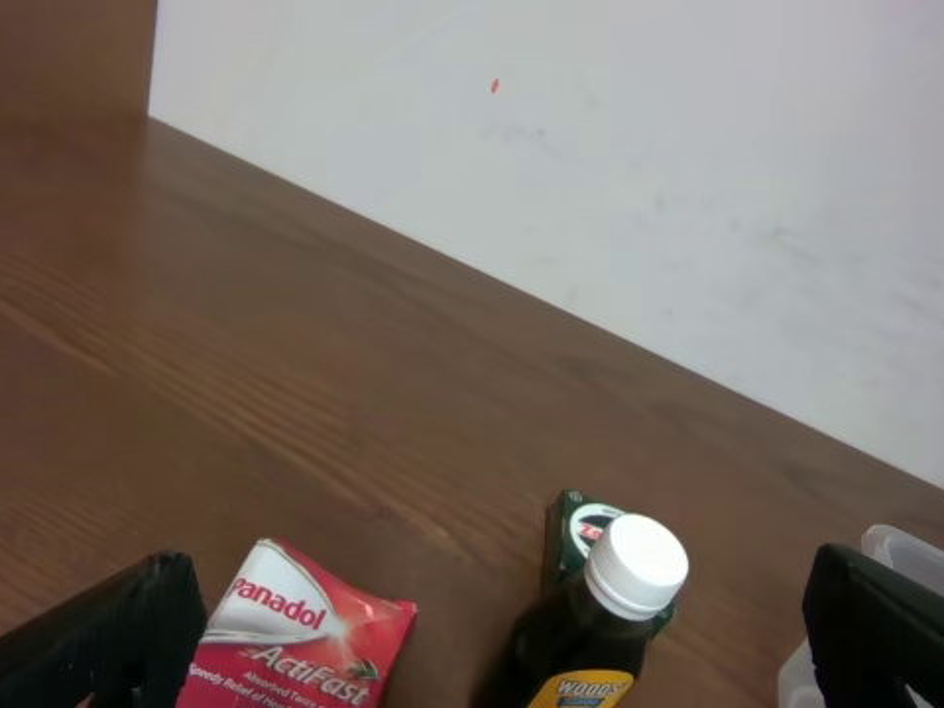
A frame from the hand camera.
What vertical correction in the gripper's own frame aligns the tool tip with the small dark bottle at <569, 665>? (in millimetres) You'd move 118 millimetres down.
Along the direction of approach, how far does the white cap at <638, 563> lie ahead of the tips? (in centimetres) Roughly 8.3 centimetres.
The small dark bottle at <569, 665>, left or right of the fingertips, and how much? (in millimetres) Should be 28 millimetres to the right.
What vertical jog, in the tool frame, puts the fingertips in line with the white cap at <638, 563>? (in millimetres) Move the gripper 77 millimetres down.
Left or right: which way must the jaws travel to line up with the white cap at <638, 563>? I'd say right.
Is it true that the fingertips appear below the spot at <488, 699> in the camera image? No.
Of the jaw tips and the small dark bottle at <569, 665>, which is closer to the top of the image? The jaw tips are closer to the top edge than the small dark bottle at <569, 665>.
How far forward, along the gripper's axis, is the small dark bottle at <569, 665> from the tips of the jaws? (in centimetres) 7.8 centimetres more.
